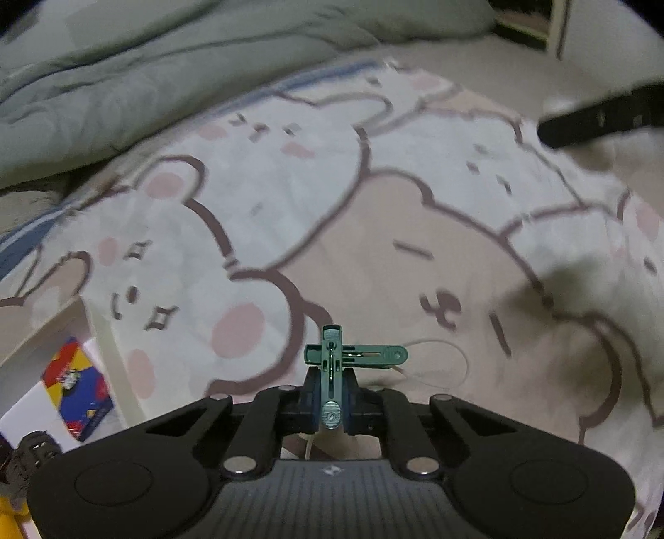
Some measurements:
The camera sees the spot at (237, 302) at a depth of 24.5 cm.
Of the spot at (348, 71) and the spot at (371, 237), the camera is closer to the spot at (371, 237).
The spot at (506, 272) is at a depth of 23.6 cm.
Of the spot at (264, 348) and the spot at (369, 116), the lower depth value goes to the spot at (264, 348).
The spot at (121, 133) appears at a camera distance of 41.2 cm.
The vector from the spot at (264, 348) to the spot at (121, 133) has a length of 52.4 cm.
